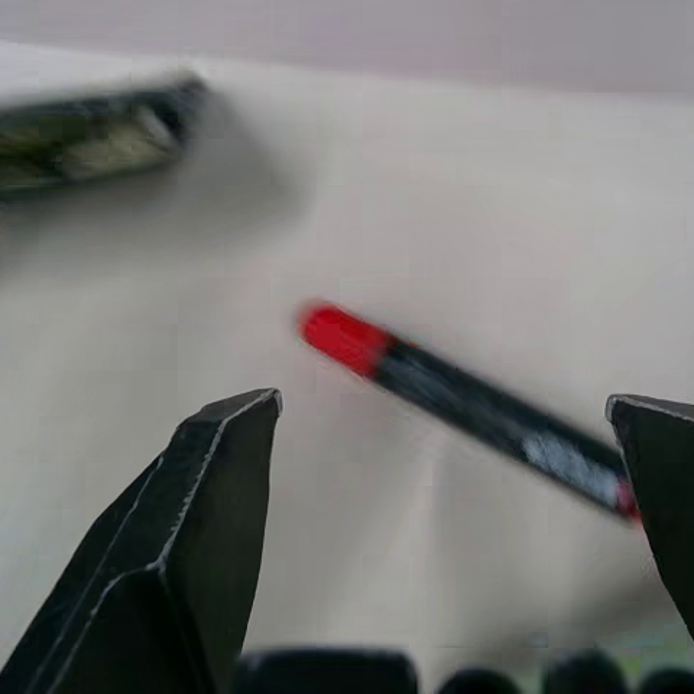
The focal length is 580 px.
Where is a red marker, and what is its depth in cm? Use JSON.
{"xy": [424, 379], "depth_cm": 18.7}
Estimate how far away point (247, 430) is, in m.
0.08
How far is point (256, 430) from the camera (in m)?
0.09
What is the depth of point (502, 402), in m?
0.18
